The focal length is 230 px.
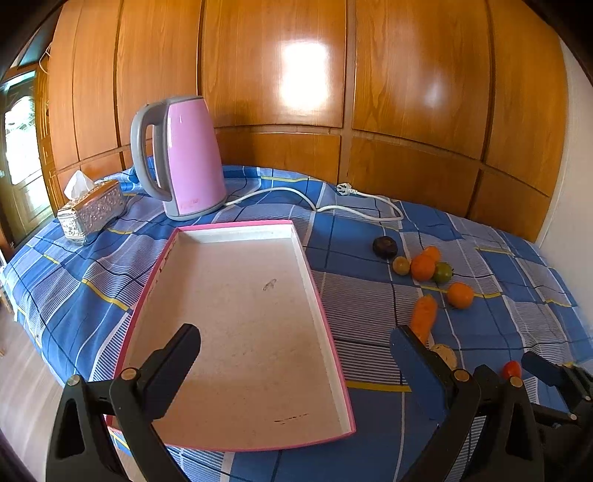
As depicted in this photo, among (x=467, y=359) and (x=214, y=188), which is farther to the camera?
(x=214, y=188)

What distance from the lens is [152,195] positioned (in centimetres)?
33.1

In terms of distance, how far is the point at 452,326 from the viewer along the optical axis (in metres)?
0.221

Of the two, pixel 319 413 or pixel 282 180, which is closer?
pixel 319 413

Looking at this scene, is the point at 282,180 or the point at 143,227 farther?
the point at 282,180

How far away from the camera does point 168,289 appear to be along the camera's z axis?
0.245 metres

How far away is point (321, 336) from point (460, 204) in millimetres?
562

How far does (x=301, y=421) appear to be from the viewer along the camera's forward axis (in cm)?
14.3

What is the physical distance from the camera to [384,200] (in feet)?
1.570

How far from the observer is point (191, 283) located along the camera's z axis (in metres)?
0.261

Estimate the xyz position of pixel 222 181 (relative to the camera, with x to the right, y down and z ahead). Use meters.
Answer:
(-0.148, -0.158, 0.435)

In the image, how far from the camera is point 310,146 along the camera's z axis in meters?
0.500

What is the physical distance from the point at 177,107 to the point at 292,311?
0.373 m

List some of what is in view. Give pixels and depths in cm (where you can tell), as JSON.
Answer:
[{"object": "pink-rimmed empty tray", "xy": [314, 297], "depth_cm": 22.4}, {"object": "pink kettle", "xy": [189, 159], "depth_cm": 34.7}, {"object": "silver tissue box", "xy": [90, 211]}]

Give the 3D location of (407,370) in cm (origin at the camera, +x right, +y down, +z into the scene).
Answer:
(4.9, 4.9, 8.2)

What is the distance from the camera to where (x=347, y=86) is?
1.304 feet

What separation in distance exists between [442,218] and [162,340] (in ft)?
1.882

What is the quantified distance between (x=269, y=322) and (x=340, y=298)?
0.288ft
